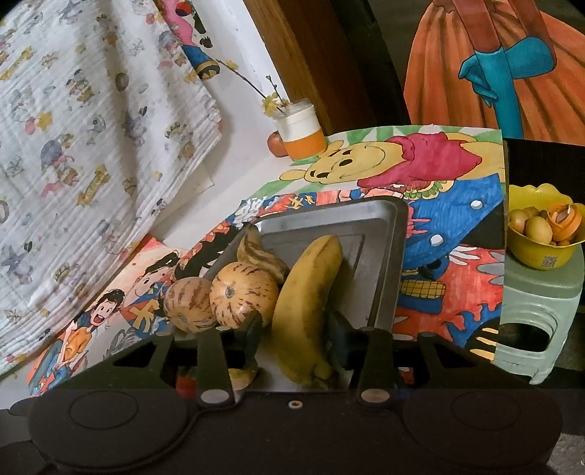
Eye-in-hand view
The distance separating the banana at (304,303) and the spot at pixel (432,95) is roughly 25 inches.
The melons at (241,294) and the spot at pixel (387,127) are 17 inches apart.
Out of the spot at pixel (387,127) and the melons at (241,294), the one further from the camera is the spot at pixel (387,127).
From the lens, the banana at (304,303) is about 7 inches away.
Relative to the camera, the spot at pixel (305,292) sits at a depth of 7 inches.
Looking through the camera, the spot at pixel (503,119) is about 17 inches away.
